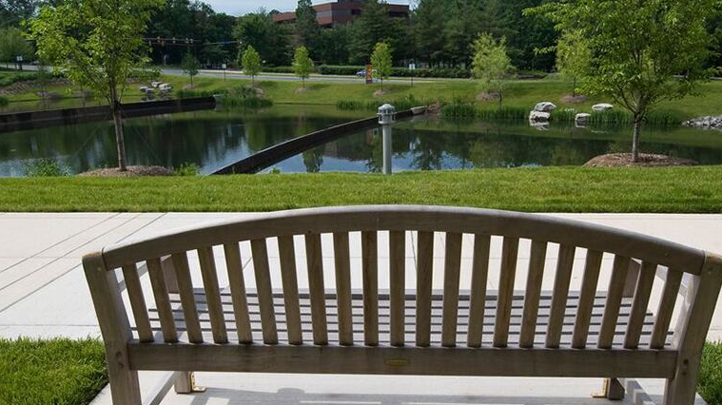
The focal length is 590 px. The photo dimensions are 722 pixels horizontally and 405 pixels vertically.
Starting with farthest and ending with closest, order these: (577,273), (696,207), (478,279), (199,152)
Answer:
(199,152)
(696,207)
(577,273)
(478,279)

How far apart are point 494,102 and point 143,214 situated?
126 ft

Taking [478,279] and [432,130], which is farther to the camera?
[432,130]

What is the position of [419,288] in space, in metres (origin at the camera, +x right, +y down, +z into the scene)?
(0.21, 0.31, 2.12)

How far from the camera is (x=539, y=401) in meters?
2.91

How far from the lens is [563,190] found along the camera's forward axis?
7.66 meters

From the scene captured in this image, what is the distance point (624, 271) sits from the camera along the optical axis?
204 centimetres

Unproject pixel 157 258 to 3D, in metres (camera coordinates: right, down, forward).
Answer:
(-0.74, 0.20, 2.14)

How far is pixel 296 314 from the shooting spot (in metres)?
2.22

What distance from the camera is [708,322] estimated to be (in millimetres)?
2112

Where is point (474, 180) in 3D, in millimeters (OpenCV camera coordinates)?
(1720, -343, 8920)

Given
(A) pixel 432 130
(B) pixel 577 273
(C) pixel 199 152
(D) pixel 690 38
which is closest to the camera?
(B) pixel 577 273

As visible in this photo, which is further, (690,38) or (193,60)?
(193,60)

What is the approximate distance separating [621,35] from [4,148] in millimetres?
21612

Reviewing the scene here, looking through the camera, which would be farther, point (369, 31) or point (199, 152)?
point (369, 31)

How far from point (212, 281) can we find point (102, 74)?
40.6 feet

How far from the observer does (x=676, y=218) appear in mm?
6392

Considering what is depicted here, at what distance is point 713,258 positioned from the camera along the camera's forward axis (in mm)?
1964

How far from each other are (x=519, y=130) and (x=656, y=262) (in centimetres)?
2876

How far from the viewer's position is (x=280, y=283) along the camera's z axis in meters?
4.48

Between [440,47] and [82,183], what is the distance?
6338cm

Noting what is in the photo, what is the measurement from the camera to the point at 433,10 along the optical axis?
68.6 metres

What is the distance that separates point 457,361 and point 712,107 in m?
40.6
